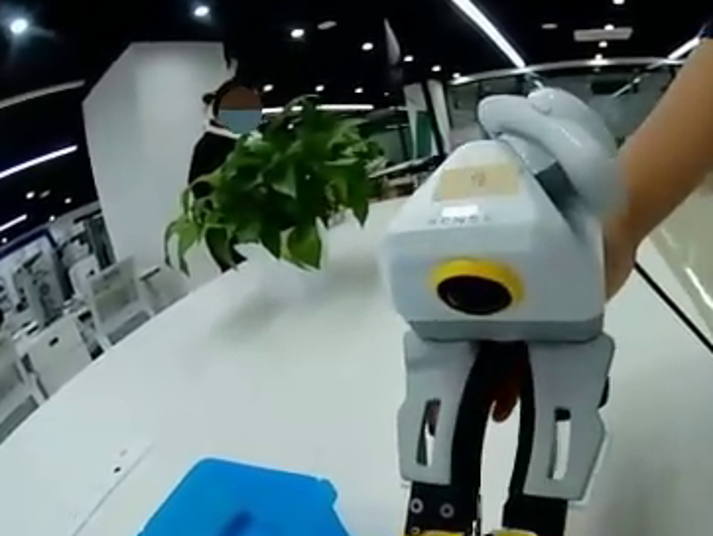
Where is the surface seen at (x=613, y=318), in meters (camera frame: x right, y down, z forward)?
(0.260, 0.045, 0.364)

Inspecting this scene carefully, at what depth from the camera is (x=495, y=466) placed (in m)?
0.236

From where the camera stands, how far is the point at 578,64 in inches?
189.71

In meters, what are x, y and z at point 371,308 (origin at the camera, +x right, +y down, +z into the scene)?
(0.021, 0.057, 0.594)

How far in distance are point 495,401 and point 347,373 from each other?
10.62 inches

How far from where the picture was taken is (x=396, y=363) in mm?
413

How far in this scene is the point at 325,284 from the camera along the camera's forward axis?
78.4cm

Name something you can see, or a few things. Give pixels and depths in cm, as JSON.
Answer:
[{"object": "potted plant", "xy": [276, 188], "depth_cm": 60.4}]

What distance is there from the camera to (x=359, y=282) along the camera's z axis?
736 millimetres

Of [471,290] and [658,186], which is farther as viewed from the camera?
[658,186]

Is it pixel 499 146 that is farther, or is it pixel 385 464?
pixel 385 464

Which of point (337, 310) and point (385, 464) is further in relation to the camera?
point (337, 310)

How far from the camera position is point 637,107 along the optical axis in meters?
4.599

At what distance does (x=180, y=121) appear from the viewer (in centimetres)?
312.0

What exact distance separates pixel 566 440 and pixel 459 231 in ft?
0.276

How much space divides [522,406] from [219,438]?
1.089 ft

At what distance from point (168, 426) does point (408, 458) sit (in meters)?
0.391

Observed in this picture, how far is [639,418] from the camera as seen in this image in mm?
224
